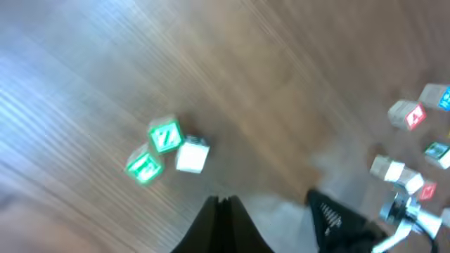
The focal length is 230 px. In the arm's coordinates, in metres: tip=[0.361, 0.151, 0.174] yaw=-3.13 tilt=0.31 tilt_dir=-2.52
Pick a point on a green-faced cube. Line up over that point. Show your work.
Green-faced cube: pixel (164, 131)
Where the gripper would land: (183, 112)
Error right in the picture ≈ -0.023 m
Error up in the picture ≈ -0.014 m
Picture right, in the arm's axes = (cos(yaw), sin(yaw)) = (cos(-3.13), sin(-3.13)) = (-1.000, -0.012)
Picture up, in the arm's axes = (-sin(yaw), cos(yaw)) = (0.012, -1.000)
Move = error right · picture right + error up · picture up = -0.023 · (-1.000, -0.012) + (-0.014) · (0.012, -1.000) = (0.023, 0.014) m
Goal = tip + move = (0.361, 0.151) + (0.023, 0.014) = (0.384, 0.165) m
Length of the move = √(0.023² + 0.014²) = 0.027 m
Already lined up (within 0.02 m)? 0.027 ≥ 0.02, so no
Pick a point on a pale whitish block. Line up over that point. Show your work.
Pale whitish block: pixel (193, 152)
Where the gripper would land: (183, 112)
Error right in the picture ≈ 0.006 m
Error up in the picture ≈ -0.040 m
Picture right, in the arm's axes = (cos(yaw), sin(yaw)) = (cos(-3.13), sin(-3.13)) = (-1.000, -0.012)
Picture up, in the arm's axes = (-sin(yaw), cos(yaw)) = (0.012, -1.000)
Move = error right · picture right + error up · picture up = 0.006 · (-1.000, -0.012) + (-0.040) · (0.012, -1.000) = (-0.006, 0.040) m
Goal = tip + move = (0.361, 0.151) + (-0.006, 0.040) = (0.355, 0.191) m
Length of the move = √((-0.006)² + 0.040²) = 0.040 m
Already lined up (within 0.02 m)? 0.040 ≥ 0.02, so no
